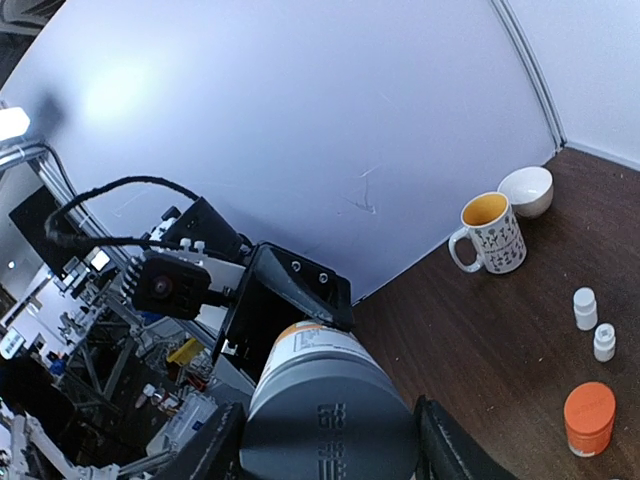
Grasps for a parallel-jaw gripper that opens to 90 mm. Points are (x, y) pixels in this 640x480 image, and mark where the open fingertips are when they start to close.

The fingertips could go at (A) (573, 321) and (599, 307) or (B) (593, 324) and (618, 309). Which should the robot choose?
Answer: A

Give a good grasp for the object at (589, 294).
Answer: [[568, 314], [603, 307]]

